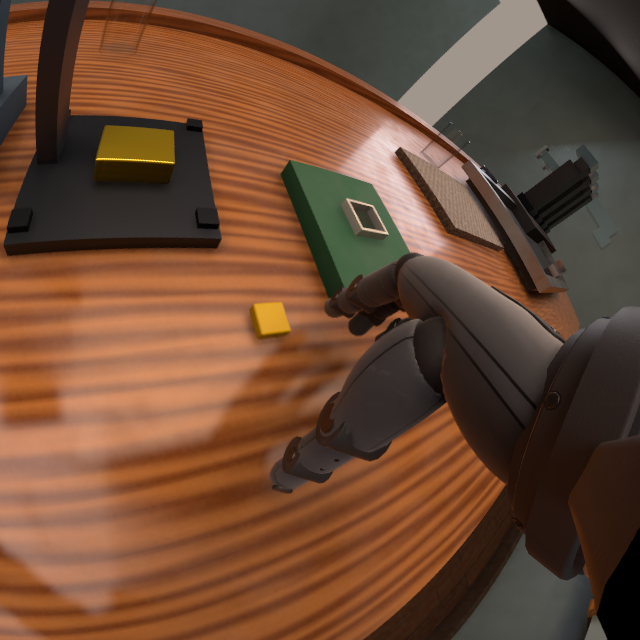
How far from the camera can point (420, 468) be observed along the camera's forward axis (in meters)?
0.23

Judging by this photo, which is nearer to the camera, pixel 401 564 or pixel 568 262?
pixel 401 564

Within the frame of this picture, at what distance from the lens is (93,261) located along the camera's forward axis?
0.15 meters

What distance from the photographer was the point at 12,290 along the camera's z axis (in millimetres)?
114

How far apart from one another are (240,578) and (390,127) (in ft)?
3.01

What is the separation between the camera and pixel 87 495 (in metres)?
0.10

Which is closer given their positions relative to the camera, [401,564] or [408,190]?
[401,564]

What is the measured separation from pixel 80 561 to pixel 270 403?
154mm

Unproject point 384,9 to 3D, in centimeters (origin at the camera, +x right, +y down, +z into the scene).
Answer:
(90.2, -434.3, 251.6)

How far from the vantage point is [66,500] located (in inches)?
3.68

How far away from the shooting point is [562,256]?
229.0 centimetres

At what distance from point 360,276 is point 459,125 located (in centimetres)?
404.2

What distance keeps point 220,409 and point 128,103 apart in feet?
1.11

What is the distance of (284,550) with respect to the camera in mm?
144

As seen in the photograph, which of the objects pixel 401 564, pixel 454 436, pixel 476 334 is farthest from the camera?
pixel 454 436

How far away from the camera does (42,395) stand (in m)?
0.11

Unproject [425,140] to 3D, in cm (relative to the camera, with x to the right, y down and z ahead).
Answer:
(37.4, -63.7, 89.1)

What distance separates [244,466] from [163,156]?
22.1cm

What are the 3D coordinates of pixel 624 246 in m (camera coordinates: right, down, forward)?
(2.881, -0.696, 1.732)

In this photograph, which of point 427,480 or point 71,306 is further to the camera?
point 427,480

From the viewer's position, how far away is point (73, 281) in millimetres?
142

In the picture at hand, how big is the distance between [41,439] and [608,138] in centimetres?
385.7

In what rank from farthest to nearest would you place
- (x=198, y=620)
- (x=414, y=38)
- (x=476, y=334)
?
(x=414, y=38), (x=198, y=620), (x=476, y=334)
